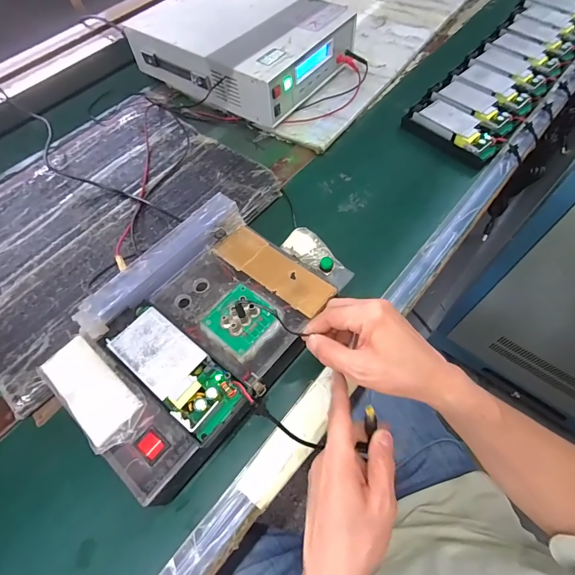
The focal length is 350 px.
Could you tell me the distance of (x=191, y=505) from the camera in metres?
0.39

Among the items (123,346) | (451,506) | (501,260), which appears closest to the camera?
(123,346)

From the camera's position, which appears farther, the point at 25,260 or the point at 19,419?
the point at 25,260

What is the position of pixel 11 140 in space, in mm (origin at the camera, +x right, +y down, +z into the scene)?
(-546, -291, 695)

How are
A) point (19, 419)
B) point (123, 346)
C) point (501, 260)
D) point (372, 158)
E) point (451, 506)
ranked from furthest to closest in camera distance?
point (501, 260) → point (372, 158) → point (451, 506) → point (19, 419) → point (123, 346)

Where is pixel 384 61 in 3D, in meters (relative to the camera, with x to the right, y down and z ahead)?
(0.215, -0.501, 0.780)

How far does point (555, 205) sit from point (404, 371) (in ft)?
1.74

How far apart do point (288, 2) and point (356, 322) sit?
723 mm

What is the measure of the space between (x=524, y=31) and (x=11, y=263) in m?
1.12

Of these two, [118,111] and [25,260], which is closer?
[25,260]

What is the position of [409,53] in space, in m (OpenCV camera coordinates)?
(0.270, -0.515, 0.773)

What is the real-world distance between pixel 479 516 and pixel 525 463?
211 millimetres

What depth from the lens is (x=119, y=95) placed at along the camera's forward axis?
2.552 ft

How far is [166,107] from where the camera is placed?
2.302 feet

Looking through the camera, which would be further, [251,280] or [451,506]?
[451,506]

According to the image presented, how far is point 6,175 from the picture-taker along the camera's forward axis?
66.0 cm

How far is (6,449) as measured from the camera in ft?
1.39

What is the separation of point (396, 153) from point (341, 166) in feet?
0.34

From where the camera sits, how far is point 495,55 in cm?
72.9

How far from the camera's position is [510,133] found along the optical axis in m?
0.64

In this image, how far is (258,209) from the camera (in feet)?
1.88

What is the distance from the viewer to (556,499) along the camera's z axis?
328mm

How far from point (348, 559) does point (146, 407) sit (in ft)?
0.78
